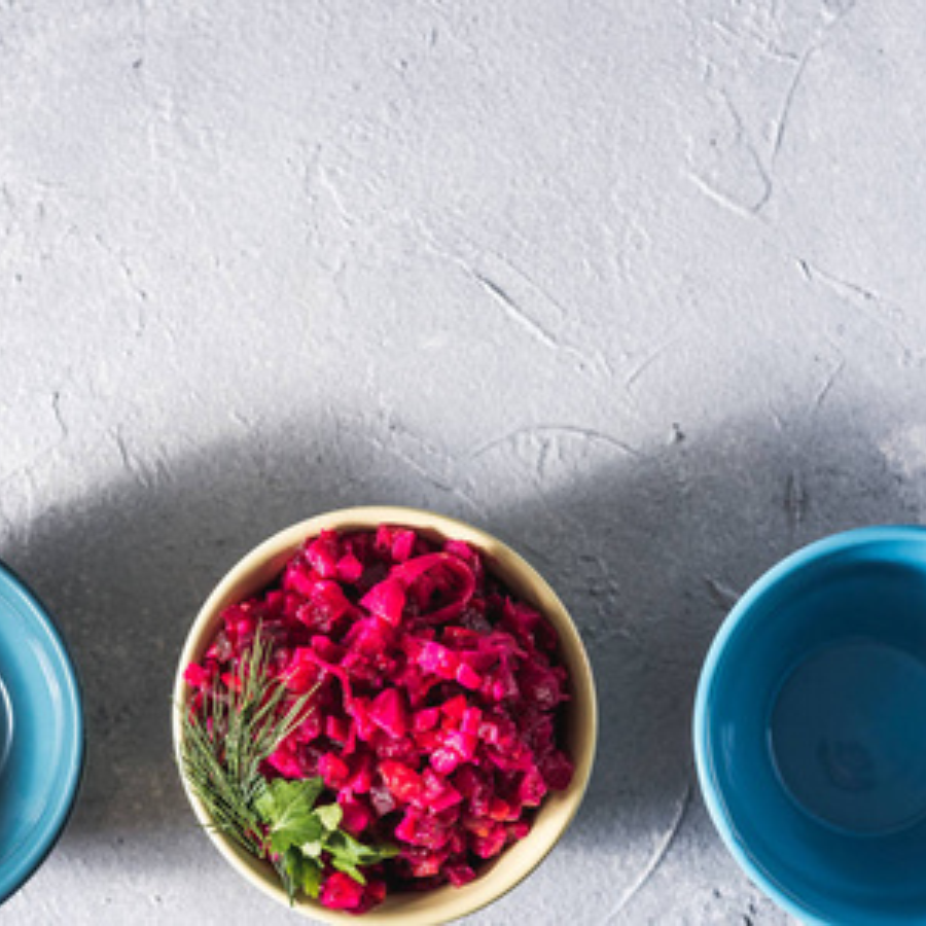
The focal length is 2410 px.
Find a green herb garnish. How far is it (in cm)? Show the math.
Position in the image: (260, 797)
Endpoints: (211, 683), (319, 893)
Apparent size = sqrt((319 - 211)^2 + (893 - 683)^2) = 236 px
True size: about 6.7 cm
Distance from the camera = focal length * true size / apparent size = 2410 * 6.7 / 236 = 68.4 cm
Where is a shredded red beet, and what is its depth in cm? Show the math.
Position in the image: (408, 702)
Endpoints: (319, 535), (495, 856)
Apparent size = sqrt((495 - 319)^2 + (856 - 535)^2) = 366 px
True size: about 10.4 cm
Distance from the camera = focal length * true size / apparent size = 2410 * 10.4 / 366 = 68.5 cm
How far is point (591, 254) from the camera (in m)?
0.76
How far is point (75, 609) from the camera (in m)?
0.75
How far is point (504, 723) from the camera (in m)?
0.67
